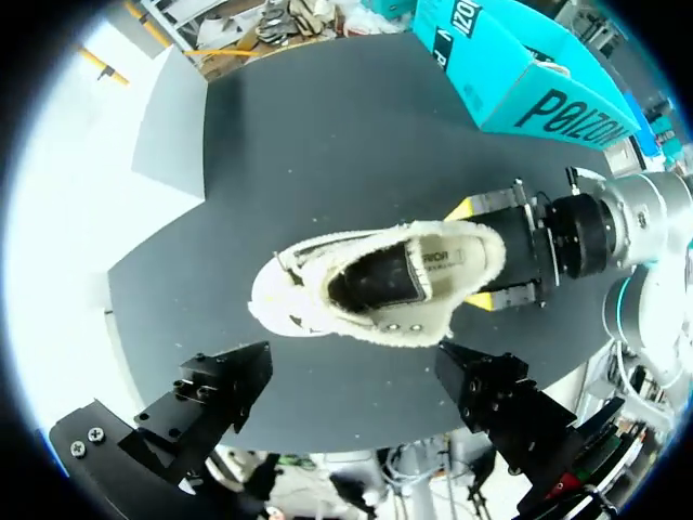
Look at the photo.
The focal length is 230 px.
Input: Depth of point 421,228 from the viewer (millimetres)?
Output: 155mm
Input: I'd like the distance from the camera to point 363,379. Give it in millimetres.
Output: 253mm
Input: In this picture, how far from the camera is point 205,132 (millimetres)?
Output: 271mm
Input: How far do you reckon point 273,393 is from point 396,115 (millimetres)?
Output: 407mm
